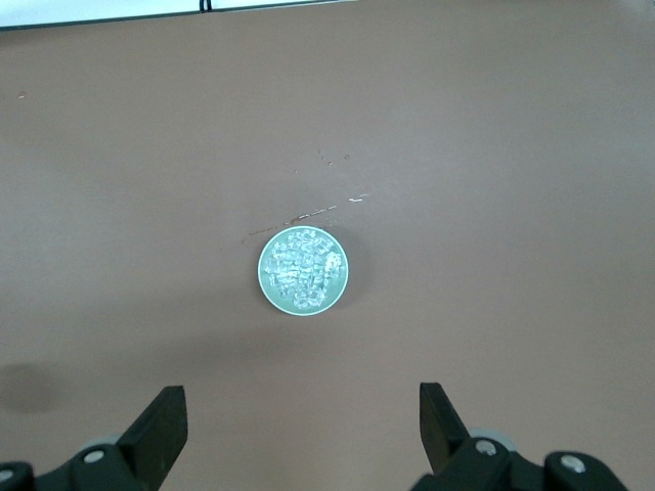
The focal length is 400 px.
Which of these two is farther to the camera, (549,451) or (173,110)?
(549,451)

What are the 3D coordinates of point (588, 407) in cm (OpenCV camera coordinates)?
(44.5, 27.6, 67.3)

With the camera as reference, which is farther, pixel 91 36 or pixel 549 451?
pixel 549 451

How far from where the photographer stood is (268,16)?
2.038 feet

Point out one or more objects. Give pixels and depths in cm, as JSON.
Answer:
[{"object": "ice", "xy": [304, 268], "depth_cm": 61.5}, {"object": "bowl", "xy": [268, 292], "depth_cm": 60.1}]

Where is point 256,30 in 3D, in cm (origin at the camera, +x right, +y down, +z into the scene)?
(-11.6, -34.3, 62.2)

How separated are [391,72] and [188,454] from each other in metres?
0.709

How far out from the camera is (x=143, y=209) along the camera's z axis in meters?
0.630

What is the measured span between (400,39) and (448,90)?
11.2 cm

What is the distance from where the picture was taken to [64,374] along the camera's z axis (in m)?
0.639

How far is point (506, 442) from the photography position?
670mm

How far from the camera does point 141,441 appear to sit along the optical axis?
11.4cm

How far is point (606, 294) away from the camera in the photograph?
66.3 cm

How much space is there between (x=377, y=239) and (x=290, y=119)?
9.39 inches

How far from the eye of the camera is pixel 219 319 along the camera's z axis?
0.643m

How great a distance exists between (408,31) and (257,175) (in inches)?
13.19

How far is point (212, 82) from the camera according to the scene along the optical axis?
624mm

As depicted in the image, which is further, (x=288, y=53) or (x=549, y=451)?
(x=549, y=451)
